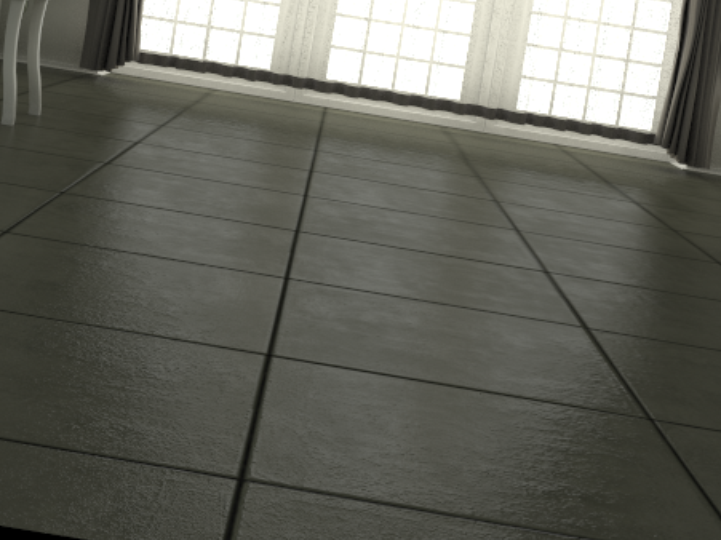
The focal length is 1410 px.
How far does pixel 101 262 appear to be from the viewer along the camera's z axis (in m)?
2.77

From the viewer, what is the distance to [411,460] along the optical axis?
193cm

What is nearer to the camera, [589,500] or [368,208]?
[589,500]

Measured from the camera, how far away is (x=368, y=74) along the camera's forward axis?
702 cm

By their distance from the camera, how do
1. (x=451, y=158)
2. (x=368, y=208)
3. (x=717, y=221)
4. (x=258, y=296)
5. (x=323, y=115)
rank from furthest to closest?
(x=323, y=115)
(x=451, y=158)
(x=717, y=221)
(x=368, y=208)
(x=258, y=296)

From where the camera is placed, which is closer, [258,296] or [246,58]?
[258,296]

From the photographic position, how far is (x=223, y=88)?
23.9ft

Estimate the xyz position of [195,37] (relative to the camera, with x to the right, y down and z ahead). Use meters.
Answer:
(-0.82, -1.15, 6.96)

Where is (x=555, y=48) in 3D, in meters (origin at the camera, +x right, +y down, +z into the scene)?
(0.97, -1.08, 6.95)

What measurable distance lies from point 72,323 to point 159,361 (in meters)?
0.21

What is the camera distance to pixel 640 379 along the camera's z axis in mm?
2595

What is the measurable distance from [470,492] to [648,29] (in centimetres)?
550

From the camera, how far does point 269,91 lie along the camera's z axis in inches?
288

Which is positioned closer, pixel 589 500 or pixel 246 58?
pixel 589 500

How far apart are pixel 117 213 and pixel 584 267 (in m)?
1.20

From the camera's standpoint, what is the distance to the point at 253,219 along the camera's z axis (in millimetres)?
3556

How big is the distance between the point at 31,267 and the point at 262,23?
4426 mm

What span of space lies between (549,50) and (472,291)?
4.06m

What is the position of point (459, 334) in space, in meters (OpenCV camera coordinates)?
(0.18, 0.12, 2.70)

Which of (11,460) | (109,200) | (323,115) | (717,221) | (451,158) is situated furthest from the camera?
(323,115)

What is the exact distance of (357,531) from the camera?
5.43 feet

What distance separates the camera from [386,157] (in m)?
5.46
